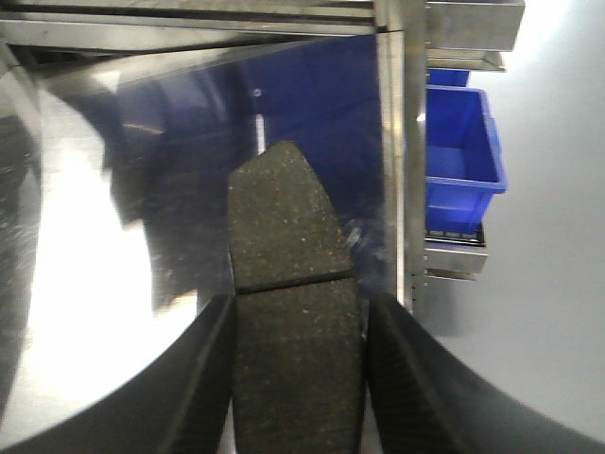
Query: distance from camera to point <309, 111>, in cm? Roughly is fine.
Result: 52cm.
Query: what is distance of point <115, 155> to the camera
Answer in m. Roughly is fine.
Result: 0.53m.
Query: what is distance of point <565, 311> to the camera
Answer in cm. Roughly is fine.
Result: 115cm.
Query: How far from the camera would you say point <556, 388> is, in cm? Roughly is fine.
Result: 106cm.
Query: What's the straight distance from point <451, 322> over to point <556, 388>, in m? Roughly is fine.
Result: 0.26m.
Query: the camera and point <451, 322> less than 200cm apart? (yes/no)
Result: Yes.
